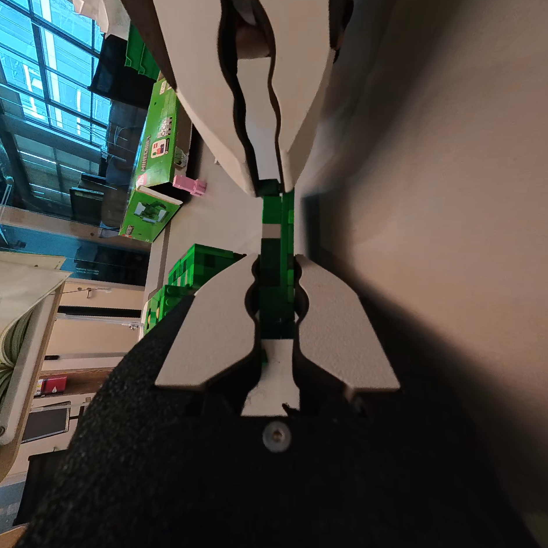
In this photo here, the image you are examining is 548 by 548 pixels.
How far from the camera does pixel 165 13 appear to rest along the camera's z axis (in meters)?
0.091

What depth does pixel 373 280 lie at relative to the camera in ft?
0.355

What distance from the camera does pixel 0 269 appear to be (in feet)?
1.247

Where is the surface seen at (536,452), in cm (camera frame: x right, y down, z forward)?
(7.0, 4.8, 6.2)

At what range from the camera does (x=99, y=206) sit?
4.423 metres

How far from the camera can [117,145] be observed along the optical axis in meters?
3.445

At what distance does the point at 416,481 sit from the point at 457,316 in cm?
5.8

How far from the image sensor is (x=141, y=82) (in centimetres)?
110.8

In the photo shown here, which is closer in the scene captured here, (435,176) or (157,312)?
(435,176)

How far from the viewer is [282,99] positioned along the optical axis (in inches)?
3.85

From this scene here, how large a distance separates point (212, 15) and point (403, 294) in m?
0.133

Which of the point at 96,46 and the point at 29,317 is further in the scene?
the point at 96,46

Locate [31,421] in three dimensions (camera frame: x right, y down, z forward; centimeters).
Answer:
(-206.1, 125.7, 200.4)

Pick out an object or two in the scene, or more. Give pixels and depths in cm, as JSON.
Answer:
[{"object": "flat green lego assembly", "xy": [276, 284], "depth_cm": 11.1}, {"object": "small dark green brick", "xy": [269, 189], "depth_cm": 12.3}]

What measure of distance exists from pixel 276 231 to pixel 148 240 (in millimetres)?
587

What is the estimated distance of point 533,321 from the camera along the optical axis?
0.067m

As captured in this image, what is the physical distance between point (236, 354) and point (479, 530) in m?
0.058

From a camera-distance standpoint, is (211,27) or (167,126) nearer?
(211,27)
